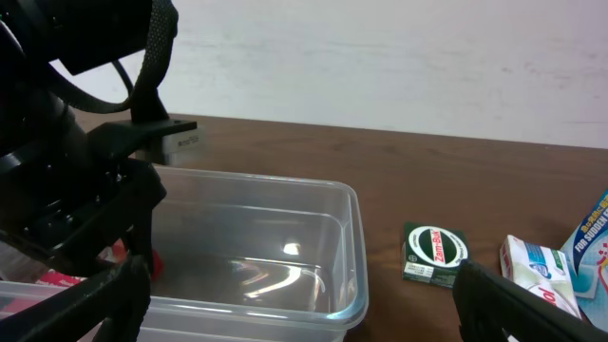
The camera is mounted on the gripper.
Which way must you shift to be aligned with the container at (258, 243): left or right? Left, no doubt.
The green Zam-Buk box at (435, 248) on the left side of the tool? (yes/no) No.
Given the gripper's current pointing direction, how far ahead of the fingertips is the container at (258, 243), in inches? It's 7.2 in.
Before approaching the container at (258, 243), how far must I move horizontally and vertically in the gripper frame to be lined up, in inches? The in-plane displacement from the gripper axis to the container at (258, 243) amounts to 1.7 in left and 5.0 in down.
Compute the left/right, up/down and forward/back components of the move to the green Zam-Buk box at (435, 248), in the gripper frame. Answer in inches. Move 5.1 in right, 4.9 in down and 6.7 in forward.
